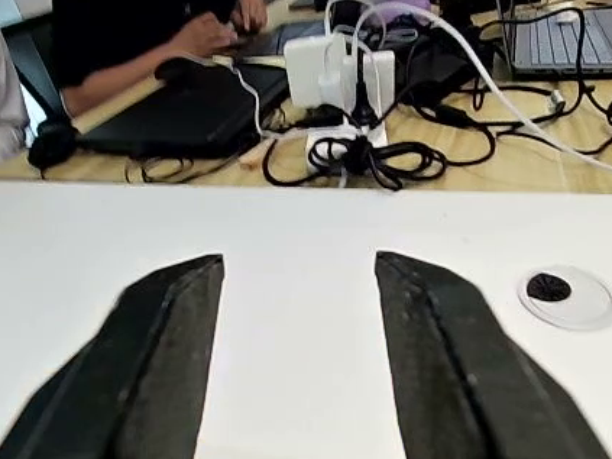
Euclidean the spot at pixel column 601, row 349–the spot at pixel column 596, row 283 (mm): 57
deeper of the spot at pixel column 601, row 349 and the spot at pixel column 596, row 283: spot at pixel column 596, row 283
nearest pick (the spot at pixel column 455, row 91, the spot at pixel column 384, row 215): spot at pixel column 384, row 215
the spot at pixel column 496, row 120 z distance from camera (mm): 523
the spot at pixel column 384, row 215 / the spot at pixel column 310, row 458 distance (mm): 225
